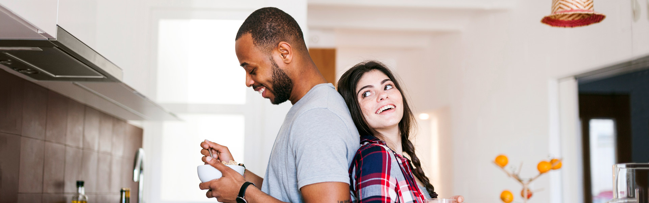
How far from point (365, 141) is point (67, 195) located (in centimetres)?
138

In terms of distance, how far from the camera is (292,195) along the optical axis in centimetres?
117

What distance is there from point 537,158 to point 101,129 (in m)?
2.94

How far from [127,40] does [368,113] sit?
922 mm

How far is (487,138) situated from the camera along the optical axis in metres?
4.19

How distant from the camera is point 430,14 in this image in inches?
179

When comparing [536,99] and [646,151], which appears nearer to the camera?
[646,151]

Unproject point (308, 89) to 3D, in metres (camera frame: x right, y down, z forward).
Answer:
(-0.05, -0.03, 1.33)

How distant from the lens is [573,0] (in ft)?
7.40

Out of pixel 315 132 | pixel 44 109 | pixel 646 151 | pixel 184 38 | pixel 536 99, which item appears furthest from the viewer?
pixel 536 99

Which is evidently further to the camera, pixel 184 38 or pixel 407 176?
pixel 184 38

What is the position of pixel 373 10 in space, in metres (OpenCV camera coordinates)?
(0.46, -0.85, 4.55)

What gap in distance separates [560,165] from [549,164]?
0.06m

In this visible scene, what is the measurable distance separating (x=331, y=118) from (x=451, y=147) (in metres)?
4.05

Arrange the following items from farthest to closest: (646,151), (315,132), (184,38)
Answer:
(646,151), (184,38), (315,132)

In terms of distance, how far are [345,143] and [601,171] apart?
9.31ft

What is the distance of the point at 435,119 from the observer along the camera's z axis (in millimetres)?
5691

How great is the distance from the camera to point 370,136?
1327 mm

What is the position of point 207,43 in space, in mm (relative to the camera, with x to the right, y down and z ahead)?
(-595, -293, 2453)

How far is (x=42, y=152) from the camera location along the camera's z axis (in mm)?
1789

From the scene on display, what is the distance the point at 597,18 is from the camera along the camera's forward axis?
7.81 ft

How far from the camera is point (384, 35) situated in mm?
5473

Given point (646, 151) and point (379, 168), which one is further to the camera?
point (646, 151)
